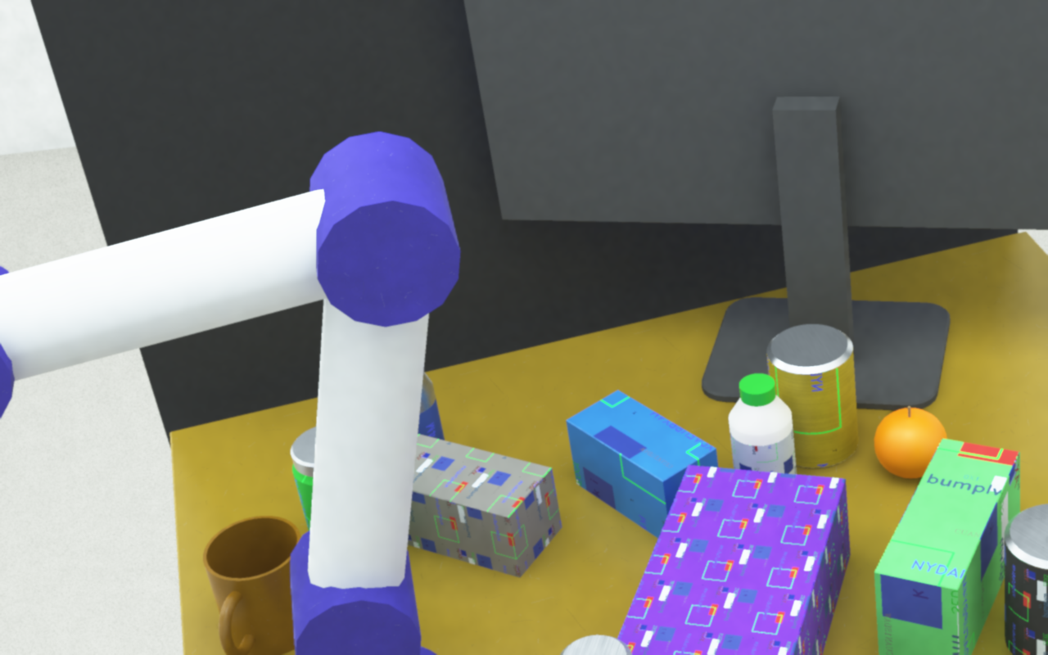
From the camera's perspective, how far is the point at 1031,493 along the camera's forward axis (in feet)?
5.106

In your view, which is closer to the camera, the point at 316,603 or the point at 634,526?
the point at 316,603

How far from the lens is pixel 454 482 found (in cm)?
157.4

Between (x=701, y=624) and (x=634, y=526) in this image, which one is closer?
(x=701, y=624)

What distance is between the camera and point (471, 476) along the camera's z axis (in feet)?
5.175

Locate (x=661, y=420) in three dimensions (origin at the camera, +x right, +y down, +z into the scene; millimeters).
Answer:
(120, 81, 1597)

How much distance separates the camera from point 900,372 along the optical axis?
1711 mm

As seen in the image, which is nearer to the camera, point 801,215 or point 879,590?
point 879,590

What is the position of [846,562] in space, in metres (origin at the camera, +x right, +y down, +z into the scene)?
(0.265, 0.193, 1.510)

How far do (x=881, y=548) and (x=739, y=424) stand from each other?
0.155m

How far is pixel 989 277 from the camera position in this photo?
6.033 ft

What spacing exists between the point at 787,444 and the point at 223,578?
48.4 centimetres

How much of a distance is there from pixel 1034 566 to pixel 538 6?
2.160 feet

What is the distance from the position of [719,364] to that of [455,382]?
26.2 cm

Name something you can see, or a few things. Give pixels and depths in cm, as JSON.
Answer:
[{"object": "bottle", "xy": [761, 428], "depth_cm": 155.0}, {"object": "box", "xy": [947, 553], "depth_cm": 137.1}]

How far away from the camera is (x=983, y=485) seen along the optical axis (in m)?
1.430

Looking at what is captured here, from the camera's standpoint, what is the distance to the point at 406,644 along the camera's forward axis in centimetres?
133.3

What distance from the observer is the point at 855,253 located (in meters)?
1.930
